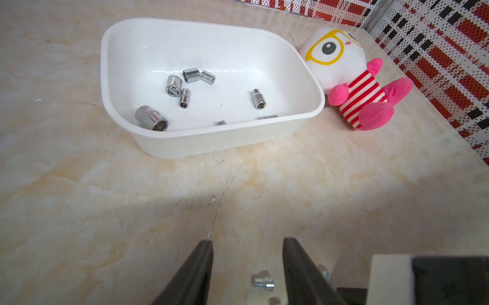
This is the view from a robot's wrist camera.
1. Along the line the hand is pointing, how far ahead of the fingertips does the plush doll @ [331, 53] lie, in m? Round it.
about 0.25 m
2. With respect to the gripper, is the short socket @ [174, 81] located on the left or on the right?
left
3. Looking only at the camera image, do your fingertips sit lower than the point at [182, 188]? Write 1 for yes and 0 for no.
1
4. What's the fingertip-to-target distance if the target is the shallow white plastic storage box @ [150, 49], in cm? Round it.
about 25 cm
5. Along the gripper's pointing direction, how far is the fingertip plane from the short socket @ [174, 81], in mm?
about 185 mm
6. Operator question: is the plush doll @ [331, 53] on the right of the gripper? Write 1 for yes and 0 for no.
1
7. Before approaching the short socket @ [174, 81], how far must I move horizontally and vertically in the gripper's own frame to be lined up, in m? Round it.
0.10 m left / 0.06 m up
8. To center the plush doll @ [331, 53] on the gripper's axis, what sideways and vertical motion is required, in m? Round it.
0.14 m right / 0.09 m up
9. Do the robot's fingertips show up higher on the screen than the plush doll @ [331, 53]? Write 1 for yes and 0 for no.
0
